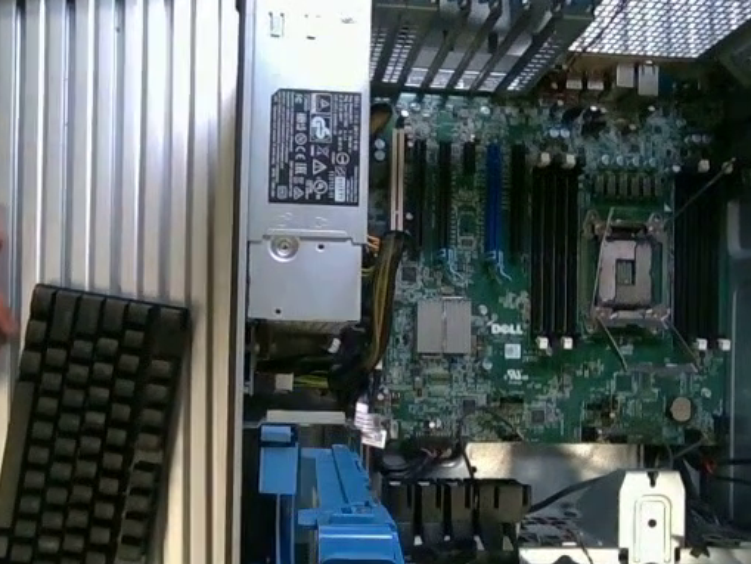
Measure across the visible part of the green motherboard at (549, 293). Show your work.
Actual size ≈ 28.4 cm
Endpoints: (548, 442), (552, 101)
Size in the image = √((552 − 548)² + (442 − 101)²) = 341 px
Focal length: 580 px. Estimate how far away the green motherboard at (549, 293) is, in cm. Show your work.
Depth = focal length × actual size / size in the image = 580 × 28.4 / 341 = 48.3 cm
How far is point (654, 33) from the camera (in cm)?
41.0
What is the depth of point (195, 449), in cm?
47.8
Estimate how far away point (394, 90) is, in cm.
47.2
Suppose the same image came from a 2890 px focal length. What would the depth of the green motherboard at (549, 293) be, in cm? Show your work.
Depth = focal length × actual size / size in the image = 2890 × 28.4 / 341 = 240.7 cm
